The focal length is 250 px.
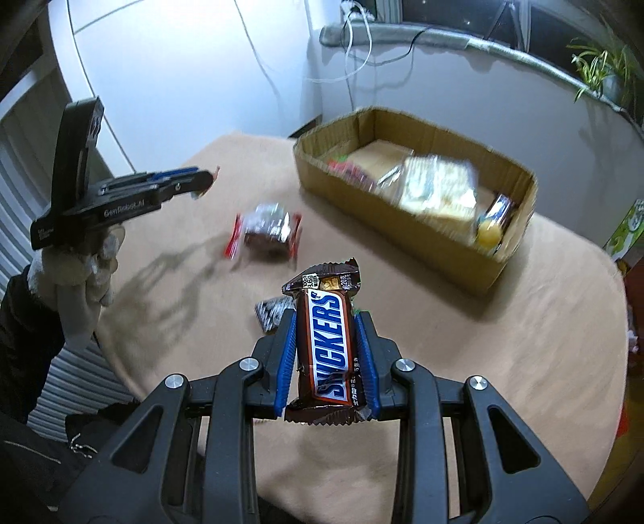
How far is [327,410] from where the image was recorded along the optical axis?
0.092m

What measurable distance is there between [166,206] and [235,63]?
372mm

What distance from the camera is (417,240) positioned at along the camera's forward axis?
0.682 feet

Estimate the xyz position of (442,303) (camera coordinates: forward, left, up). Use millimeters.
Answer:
(205, -108, -44)

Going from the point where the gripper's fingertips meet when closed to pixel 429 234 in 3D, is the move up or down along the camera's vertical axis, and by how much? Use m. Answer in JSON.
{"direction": "up", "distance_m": 0.053}

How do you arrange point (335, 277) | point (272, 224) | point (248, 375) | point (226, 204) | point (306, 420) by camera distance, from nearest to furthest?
point (248, 375), point (306, 420), point (335, 277), point (272, 224), point (226, 204)

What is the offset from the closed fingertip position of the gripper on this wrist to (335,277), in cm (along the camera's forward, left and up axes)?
(-0.1, -0.5, 2.5)

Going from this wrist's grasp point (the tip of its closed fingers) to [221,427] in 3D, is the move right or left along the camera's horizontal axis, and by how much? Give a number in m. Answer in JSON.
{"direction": "left", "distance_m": 0.027}

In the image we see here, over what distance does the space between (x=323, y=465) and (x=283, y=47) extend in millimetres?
818

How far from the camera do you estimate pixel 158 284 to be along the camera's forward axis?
0.254 metres

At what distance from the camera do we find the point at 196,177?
0.653 feet

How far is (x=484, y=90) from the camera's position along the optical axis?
1.395 ft

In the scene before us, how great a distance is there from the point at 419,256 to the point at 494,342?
112 mm

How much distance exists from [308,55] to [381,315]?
30.32 inches

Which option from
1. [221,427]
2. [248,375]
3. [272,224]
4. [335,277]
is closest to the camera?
[221,427]

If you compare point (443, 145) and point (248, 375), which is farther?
point (443, 145)

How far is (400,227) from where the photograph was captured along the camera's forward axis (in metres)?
0.214

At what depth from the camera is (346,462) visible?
0.136m

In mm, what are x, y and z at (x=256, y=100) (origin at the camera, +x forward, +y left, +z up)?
(533, 171, 394)

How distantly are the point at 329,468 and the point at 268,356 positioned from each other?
13.4 cm

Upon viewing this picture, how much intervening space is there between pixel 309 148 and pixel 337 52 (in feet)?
1.778

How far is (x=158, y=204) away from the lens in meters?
0.157

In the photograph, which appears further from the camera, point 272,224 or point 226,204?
point 226,204

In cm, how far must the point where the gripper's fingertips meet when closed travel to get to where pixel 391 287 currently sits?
11.1

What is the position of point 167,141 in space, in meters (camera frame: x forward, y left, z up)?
(0.388, 0.313, 0.227)

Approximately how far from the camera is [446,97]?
0.507m

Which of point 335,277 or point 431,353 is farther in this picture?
point 431,353
